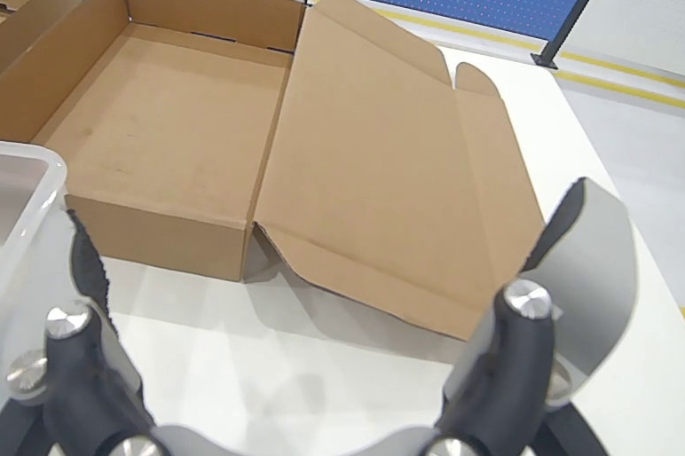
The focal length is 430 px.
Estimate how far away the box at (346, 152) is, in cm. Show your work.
True size: about 48.2 cm
Opposite edges: (3, 73), (534, 196)
Size in the image = sqrt((534 - 3)^2 + (196 - 73)^2) = 545 px
Depth = focal length * true size / size in the image = 430 * 48.2 / 545 = 38.0 cm
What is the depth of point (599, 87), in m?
2.277
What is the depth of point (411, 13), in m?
2.379
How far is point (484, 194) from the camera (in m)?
0.399
